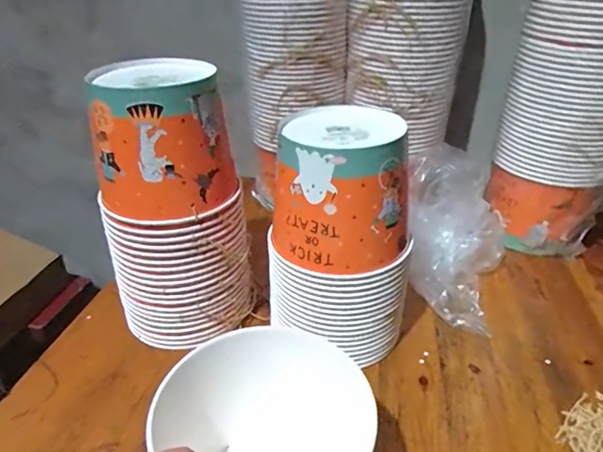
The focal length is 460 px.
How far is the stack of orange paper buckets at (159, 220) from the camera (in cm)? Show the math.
Endpoints: (152, 57), (189, 349)
Physical size ≈ 34.4 cm
Apparent size = √((189 - 152)² + (349 - 57)²) = 294 px
Distance = focal length · physical size / apparent size = 460 · 34.4 / 294 = 53.8 cm
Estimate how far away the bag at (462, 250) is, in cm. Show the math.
Endpoints: (455, 147), (460, 328)
Physical size ≈ 25.2 cm
Apparent size = √((460 - 455)² + (328 - 147)²) = 181 px
Distance = focal length · physical size / apparent size = 460 · 25.2 / 181 = 64.0 cm
